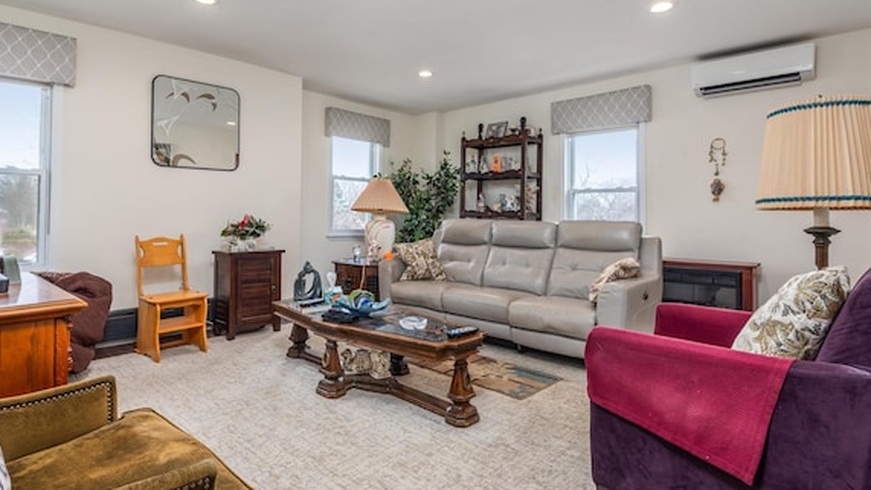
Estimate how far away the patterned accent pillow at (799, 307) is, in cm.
142.9
